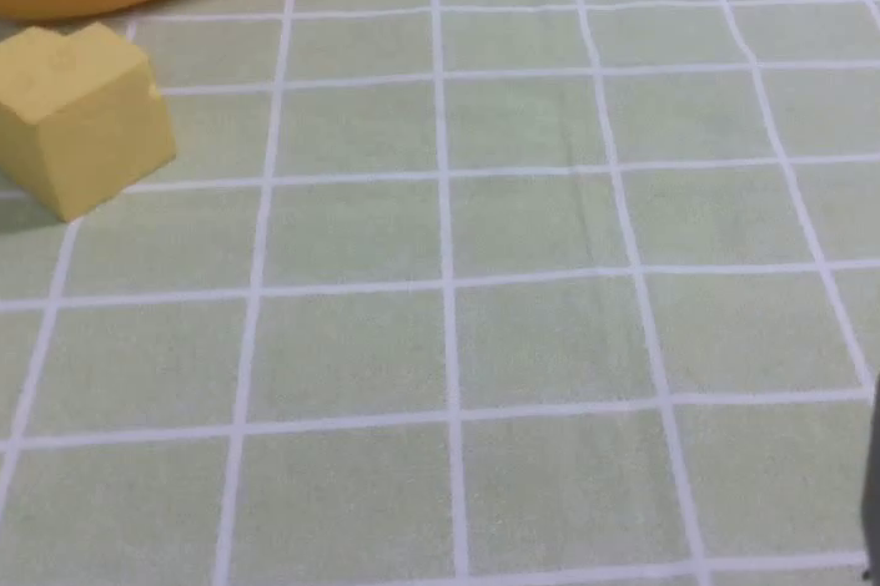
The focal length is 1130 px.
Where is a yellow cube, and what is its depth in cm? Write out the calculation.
Position in the image: (68, 102)
Endpoints: (30, 28), (113, 194)
Apparent span = √((113 - 30)² + (194 - 28)²) = 186 px
Actual span ≈ 4.8 cm
Depth = focal length × actual span / apparent span = 1130 × 4.8 / 186 = 29.2 cm
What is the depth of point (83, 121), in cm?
28.2
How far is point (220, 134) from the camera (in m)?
0.320
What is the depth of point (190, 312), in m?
0.274
